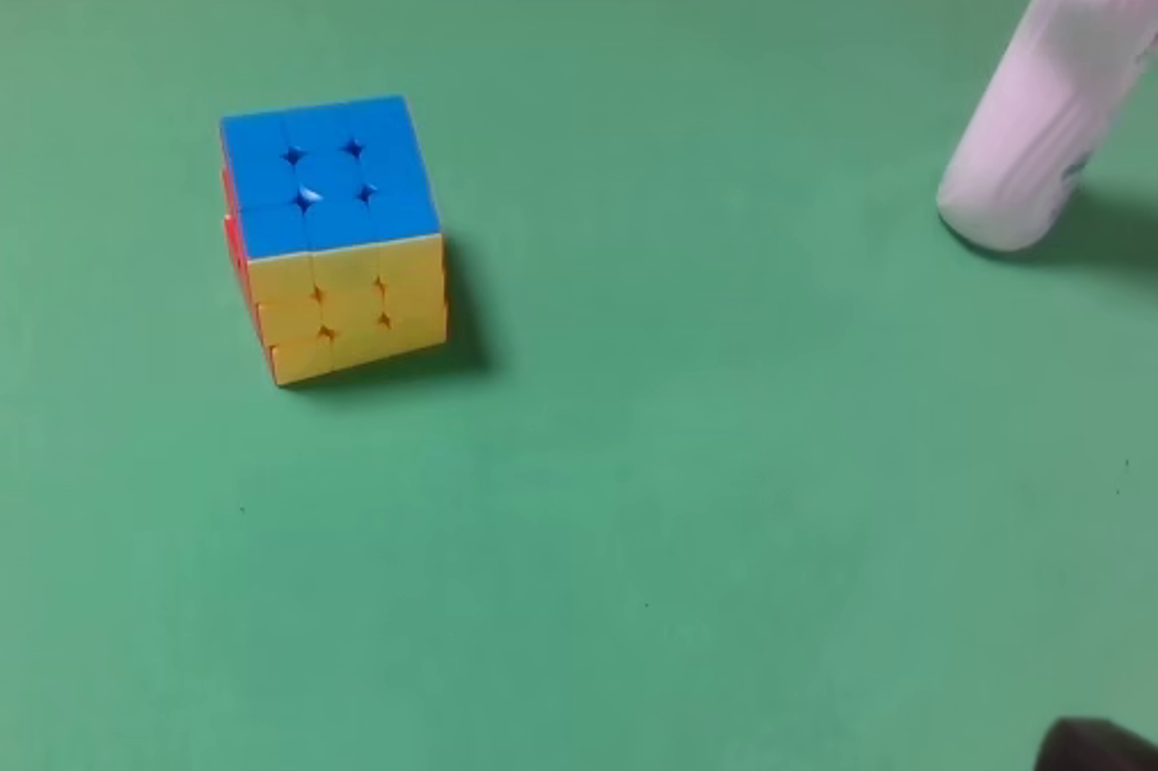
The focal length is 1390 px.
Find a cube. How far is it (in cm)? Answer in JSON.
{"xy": [330, 225], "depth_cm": 39.1}
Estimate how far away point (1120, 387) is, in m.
0.432
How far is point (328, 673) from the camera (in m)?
0.378
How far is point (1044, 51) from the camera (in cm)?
40.3
